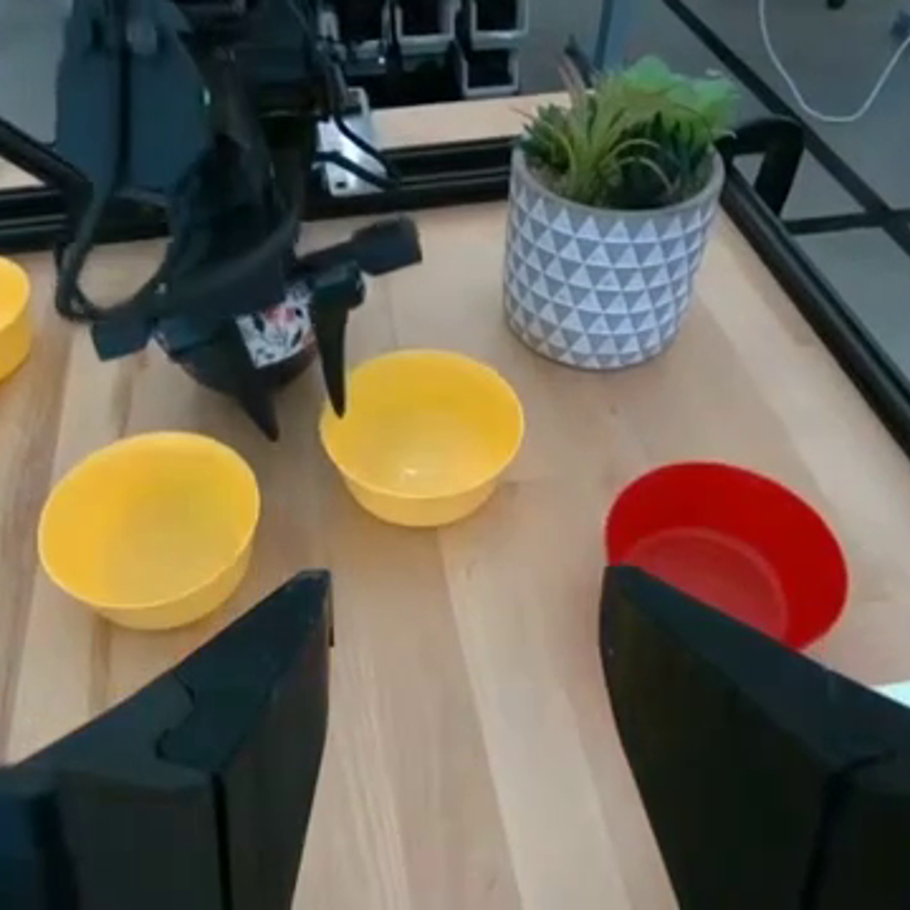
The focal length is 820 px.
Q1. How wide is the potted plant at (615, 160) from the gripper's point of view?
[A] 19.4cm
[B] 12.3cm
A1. B

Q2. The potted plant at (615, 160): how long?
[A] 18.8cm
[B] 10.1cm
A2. A

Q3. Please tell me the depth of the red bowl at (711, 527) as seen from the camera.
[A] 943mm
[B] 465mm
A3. B

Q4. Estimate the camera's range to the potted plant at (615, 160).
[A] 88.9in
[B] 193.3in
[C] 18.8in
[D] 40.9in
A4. C

